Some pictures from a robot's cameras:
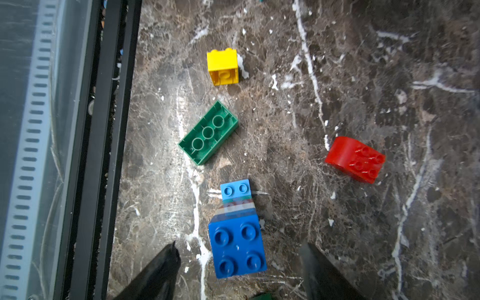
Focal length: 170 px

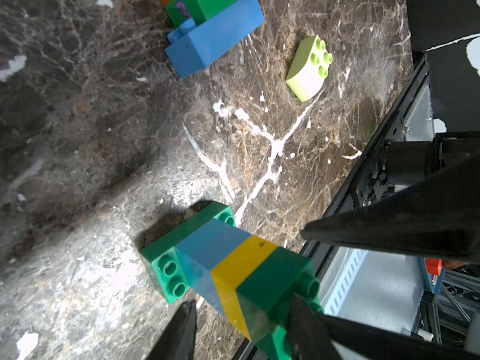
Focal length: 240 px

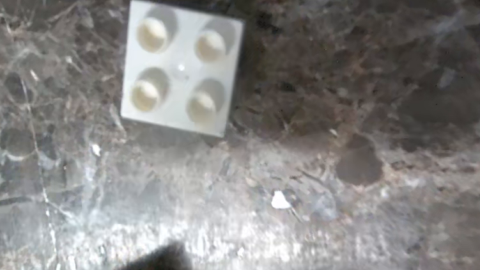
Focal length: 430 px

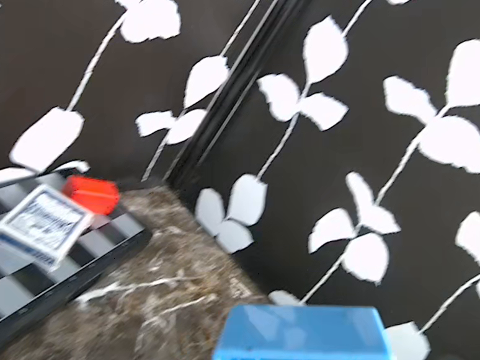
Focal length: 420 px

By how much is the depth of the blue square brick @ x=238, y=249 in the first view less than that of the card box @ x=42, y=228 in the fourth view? 33.3cm
